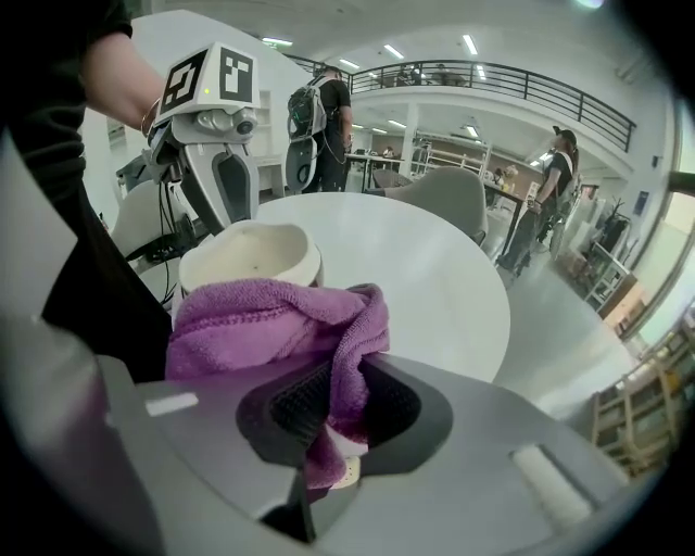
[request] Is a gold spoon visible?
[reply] Nope
